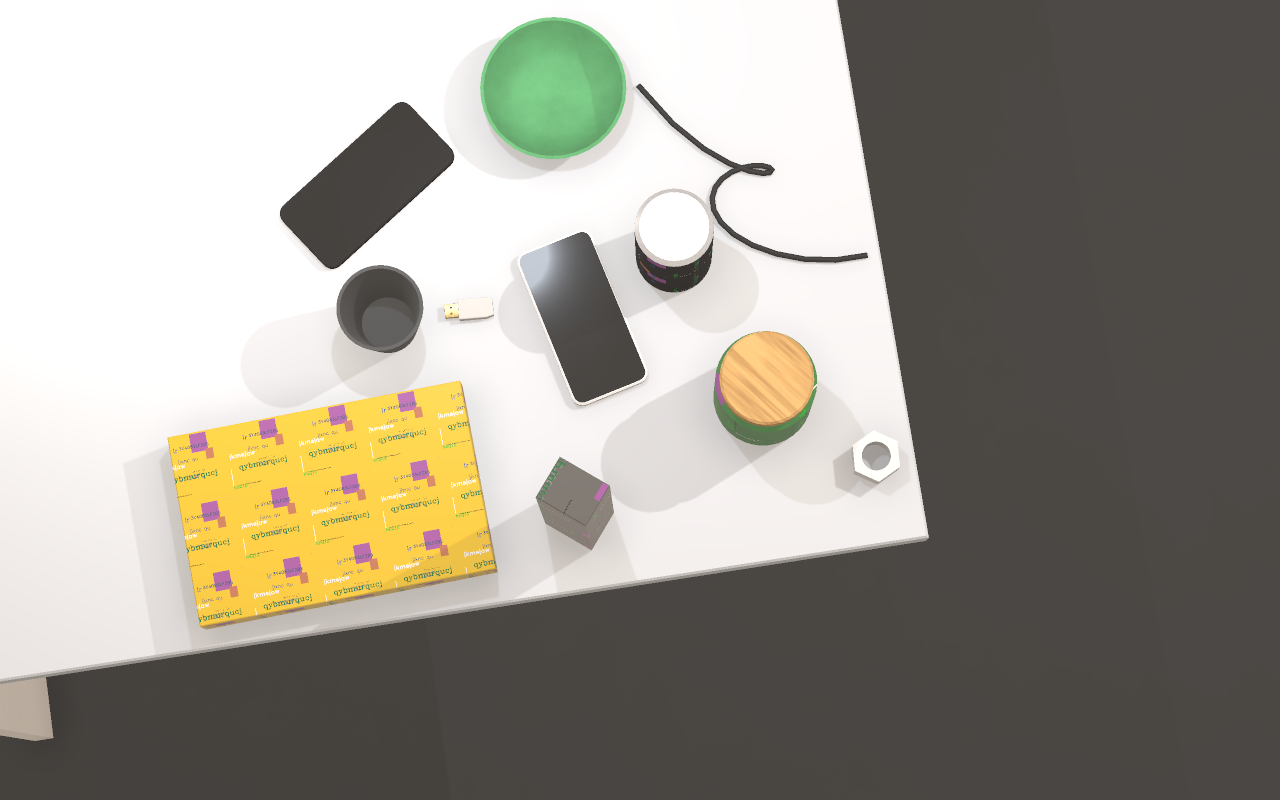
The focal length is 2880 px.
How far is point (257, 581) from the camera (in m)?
2.427
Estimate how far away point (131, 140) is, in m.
2.521
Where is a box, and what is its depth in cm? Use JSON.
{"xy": [575, 503], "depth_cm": 227.8}
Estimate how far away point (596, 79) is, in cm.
251.9
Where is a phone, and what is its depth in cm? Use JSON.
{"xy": [582, 318], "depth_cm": 248.6}
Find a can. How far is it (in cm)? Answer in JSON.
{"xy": [674, 240], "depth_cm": 237.9}
